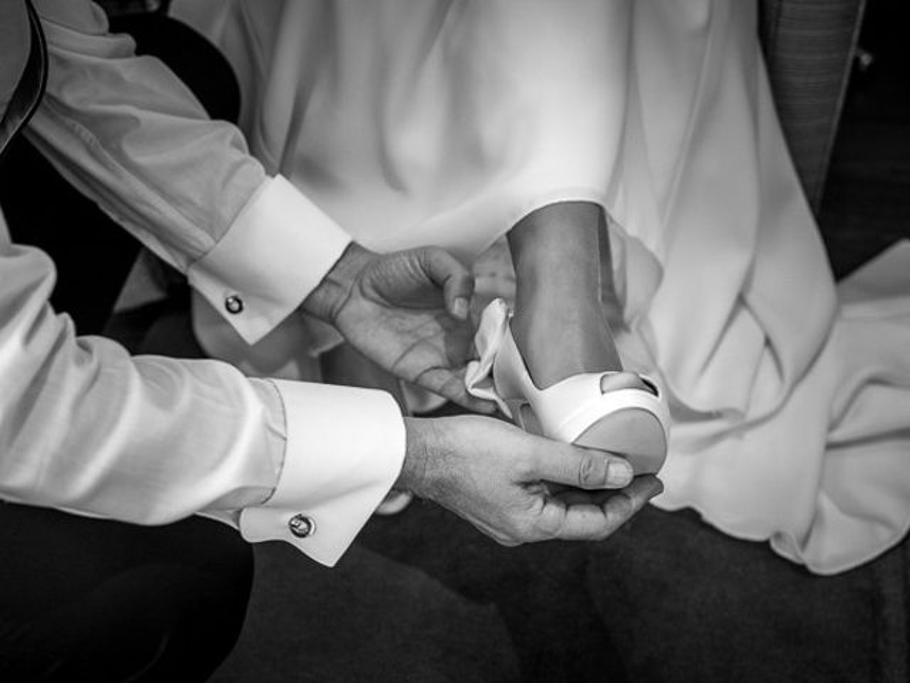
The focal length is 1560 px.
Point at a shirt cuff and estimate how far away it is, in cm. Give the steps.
Pixel: (330, 468)
Edge pixels: (293, 544), (366, 389)
Span in pixels = sqrt((366 - 293)^2 + (544 - 389)^2) = 171 px
True span ≈ 12.3 cm
Distance = focal length * true span / span in pixels = 1560 * 12.3 / 171 = 112.2 cm
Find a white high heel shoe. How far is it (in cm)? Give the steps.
Pixel: (585, 409)
Edge pixels: (492, 370), (666, 443)
Span in pixels = sqrt((666 - 492)^2 + (443 - 370)^2) = 189 px
True span ≈ 14.2 cm
Distance = focal length * true span / span in pixels = 1560 * 14.2 / 189 = 117.2 cm
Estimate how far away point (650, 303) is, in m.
1.443
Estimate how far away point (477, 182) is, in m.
1.363
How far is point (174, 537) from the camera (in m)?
1.149
